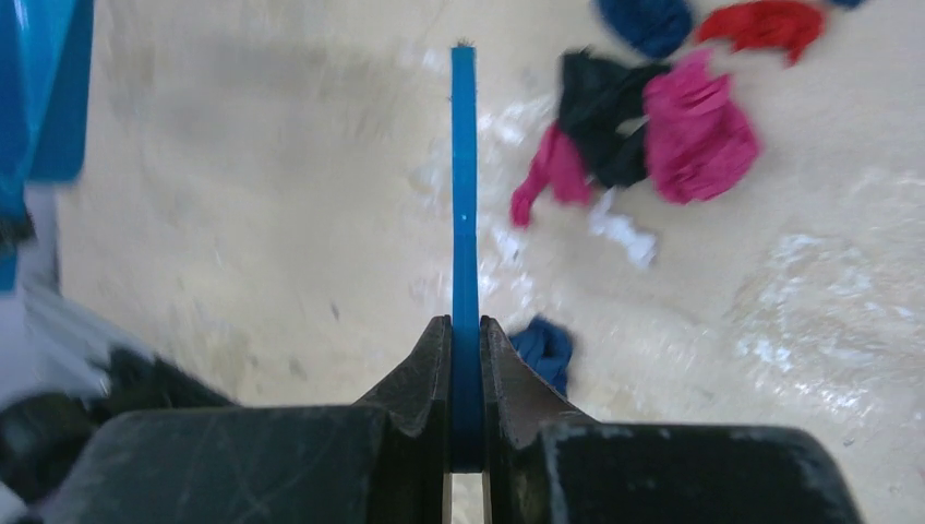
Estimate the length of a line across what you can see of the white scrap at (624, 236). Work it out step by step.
Physical size: about 4.7 cm
Edge pixels: (596, 204), (649, 264)
Size in pixels = sqrt((649 - 596)^2 + (264 - 204)^2) = 80 px
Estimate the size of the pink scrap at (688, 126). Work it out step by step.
Physical size: about 6.7 cm
Edge pixels: (666, 75), (719, 194)
Size in pixels = sqrt((719 - 666)^2 + (194 - 75)^2) = 130 px
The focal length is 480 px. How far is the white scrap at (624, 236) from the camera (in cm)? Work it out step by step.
Distance = focal length * physical size / size in pixels = 480 * 4.7 / 80 = 28.2 cm
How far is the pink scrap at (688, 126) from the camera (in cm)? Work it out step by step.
Distance = focal length * physical size / size in pixels = 480 * 6.7 / 130 = 24.7 cm
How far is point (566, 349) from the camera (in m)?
0.301
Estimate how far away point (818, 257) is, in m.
0.243
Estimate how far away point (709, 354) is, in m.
0.274
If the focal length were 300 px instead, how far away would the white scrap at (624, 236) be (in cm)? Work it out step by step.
Distance = focal length * physical size / size in pixels = 300 * 4.7 / 80 = 17.6 cm
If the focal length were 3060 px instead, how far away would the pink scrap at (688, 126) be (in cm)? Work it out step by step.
Distance = focal length * physical size / size in pixels = 3060 * 6.7 / 130 = 157.7 cm
